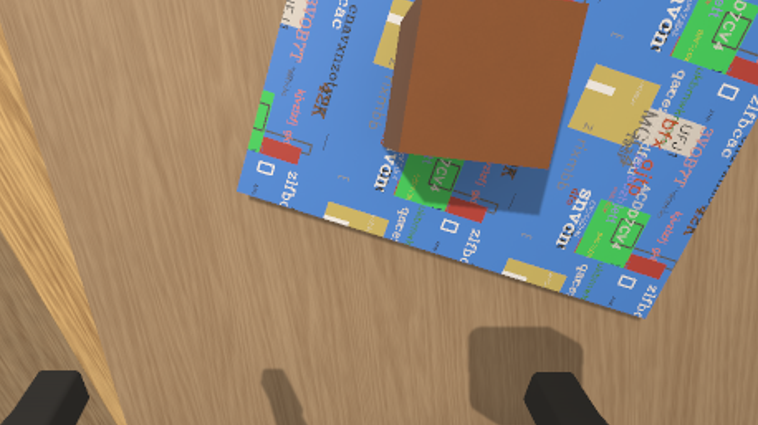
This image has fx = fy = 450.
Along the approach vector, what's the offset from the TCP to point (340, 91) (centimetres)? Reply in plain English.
The forward offset of point (340, 91) from the gripper's fingertips along the gripper's axis is 10.6 centimetres.
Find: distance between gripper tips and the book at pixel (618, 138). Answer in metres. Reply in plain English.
Right now, the book at pixel (618, 138) is 0.156 metres from the gripper tips.
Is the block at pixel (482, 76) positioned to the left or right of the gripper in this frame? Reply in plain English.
Horizontally, the block at pixel (482, 76) is offset from the gripper to the right.
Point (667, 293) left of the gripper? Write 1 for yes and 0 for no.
0
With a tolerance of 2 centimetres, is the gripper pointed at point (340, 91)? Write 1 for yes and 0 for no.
0
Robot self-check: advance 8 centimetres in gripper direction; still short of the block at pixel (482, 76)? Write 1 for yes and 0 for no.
0
